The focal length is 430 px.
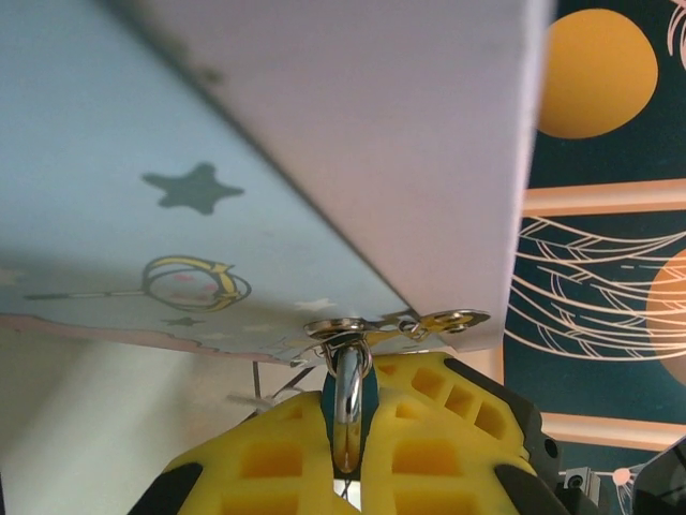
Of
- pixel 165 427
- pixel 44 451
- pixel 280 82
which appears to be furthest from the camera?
pixel 165 427

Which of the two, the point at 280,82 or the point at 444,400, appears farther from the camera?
the point at 444,400

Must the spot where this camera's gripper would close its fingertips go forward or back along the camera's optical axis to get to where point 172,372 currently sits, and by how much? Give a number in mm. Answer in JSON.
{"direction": "forward", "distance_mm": 38}

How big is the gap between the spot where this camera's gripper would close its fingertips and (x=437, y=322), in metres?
0.033

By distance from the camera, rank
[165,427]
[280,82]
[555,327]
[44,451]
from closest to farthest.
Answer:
1. [280,82]
2. [44,451]
3. [165,427]
4. [555,327]

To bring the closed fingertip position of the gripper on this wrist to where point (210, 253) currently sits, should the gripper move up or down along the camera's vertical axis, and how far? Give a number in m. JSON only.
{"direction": "up", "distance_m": 0.035}

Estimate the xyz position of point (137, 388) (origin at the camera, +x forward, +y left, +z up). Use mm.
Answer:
(119, 57, -36)

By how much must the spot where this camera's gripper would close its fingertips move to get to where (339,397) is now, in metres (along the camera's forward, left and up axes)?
(-0.022, 0.002, 0.011)

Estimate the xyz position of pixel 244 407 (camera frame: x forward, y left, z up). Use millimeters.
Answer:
(170, 39, -59)

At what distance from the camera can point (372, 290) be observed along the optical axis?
3.28 inches

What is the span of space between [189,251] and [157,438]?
8.7cm

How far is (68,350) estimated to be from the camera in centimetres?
9.9

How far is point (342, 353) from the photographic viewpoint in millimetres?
81

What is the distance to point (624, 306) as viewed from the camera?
609 mm

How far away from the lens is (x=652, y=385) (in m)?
0.607

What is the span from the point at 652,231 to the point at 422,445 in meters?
0.672

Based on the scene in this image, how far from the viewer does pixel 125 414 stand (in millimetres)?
115

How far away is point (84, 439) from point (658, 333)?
2.353 feet

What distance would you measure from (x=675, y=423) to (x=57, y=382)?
772 millimetres

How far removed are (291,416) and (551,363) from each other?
67.6cm

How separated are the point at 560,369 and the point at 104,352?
27.00 inches

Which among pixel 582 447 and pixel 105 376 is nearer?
pixel 105 376

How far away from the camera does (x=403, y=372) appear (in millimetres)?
145

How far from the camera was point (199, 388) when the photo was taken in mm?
144

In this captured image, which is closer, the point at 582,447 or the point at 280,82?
the point at 280,82

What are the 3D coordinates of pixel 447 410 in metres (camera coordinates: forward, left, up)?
(0.144, -0.036, -0.051)

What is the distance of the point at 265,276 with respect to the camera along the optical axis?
7.5 centimetres
